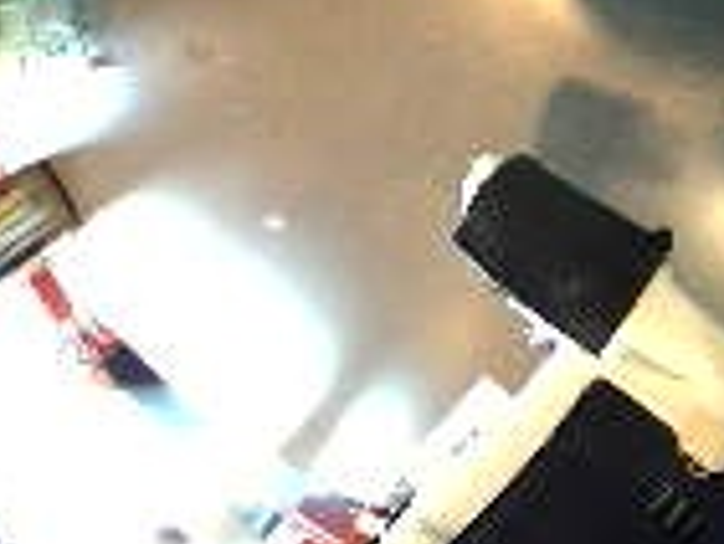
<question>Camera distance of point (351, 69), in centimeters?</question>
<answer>10.1 cm</answer>
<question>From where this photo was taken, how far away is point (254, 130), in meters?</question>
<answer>0.137 m</answer>
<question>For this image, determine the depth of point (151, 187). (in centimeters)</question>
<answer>21.1 cm</answer>
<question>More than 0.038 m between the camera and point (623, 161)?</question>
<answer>yes</answer>
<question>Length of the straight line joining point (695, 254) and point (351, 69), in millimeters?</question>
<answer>108 mm</answer>
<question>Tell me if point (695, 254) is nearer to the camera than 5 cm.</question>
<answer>no</answer>
